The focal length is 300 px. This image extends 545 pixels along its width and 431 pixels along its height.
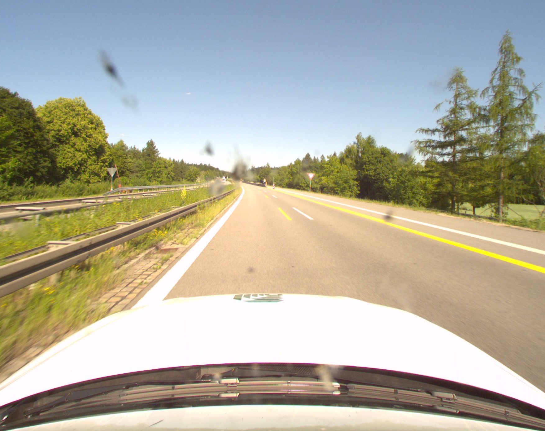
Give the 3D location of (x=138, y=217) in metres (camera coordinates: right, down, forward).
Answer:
(-3.23, 0.03, 7.04)

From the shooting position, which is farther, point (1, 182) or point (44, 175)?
point (44, 175)

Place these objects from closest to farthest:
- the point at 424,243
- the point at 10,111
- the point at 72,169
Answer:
the point at 424,243 → the point at 10,111 → the point at 72,169

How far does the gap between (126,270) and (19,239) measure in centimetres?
154

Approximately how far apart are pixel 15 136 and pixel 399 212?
1092 inches

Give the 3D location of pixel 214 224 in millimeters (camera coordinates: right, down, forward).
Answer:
(-2149, 307, 10893)

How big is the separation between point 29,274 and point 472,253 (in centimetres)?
736

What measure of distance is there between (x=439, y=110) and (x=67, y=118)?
231 ft

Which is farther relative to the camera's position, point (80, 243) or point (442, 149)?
point (442, 149)

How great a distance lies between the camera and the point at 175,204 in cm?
1052

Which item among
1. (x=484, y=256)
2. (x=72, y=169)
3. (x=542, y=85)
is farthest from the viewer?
(x=72, y=169)

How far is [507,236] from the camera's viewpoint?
8.52 metres

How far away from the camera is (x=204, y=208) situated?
12667 millimetres

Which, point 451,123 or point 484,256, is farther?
point 451,123

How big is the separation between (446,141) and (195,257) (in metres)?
20.0

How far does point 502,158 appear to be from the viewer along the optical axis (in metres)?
16.5

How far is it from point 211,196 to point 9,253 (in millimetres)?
12796

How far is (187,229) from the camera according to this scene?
908 centimetres

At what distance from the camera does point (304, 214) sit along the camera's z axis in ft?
45.2

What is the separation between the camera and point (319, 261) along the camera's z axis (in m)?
5.81

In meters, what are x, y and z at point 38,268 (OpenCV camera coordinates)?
(-2.60, 0.57, 3.25)

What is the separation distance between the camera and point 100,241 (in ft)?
15.3

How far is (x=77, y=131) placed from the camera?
61.9 meters
